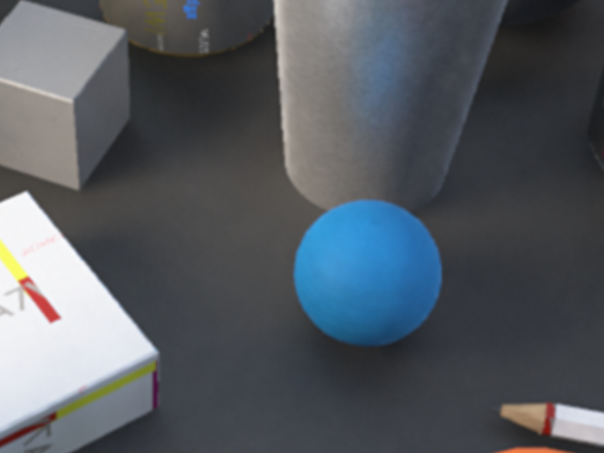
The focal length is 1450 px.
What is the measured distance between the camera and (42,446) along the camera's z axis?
1.282ft

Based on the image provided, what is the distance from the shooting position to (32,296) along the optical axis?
40.6 cm

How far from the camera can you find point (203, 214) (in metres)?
0.469

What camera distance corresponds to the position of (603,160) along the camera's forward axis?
48.9 centimetres

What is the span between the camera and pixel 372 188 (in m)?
0.459

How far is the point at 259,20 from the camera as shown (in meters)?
0.523

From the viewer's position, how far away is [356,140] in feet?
1.453

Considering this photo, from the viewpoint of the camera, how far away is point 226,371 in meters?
0.425

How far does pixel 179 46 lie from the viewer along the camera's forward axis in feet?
1.688
